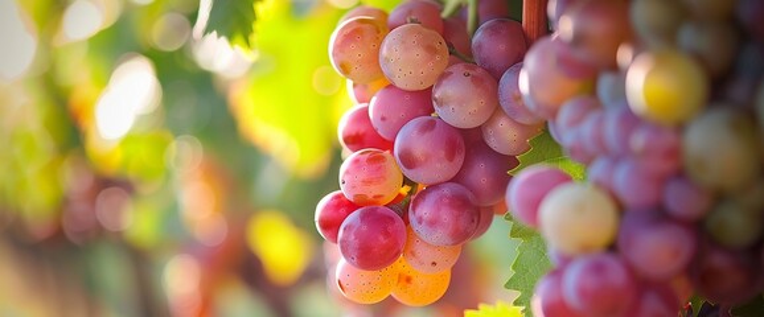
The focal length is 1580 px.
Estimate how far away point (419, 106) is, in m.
0.450
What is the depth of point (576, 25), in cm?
34.1
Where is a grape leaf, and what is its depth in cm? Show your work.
Pixel: (526, 262)
Edge pixels: (526, 227), (526, 307)
Apparent size = 307 − 227 = 80 px
True size ≈ 2.2 cm
Distance = focal length × true size ÷ apparent size = 1580 × 2.2 ÷ 80 = 43.5 cm
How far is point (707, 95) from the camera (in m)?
0.329
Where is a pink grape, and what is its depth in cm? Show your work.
Pixel: (428, 151)
Edge pixels: (397, 136), (461, 164)
Apparent size = √((461 − 397)² + (164 − 136)²) = 70 px
True size ≈ 1.9 cm
Distance = focal length × true size ÷ apparent size = 1580 × 1.9 ÷ 70 = 42.9 cm
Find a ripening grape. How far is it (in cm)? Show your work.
Pixel: (722, 149)
Edge pixels: (714, 107), (730, 190)
Apparent size = √((730 − 714)² + (190 − 107)²) = 85 px
True size ≈ 1.7 cm
Distance = focal length × true size ÷ apparent size = 1580 × 1.7 ÷ 85 = 31.6 cm
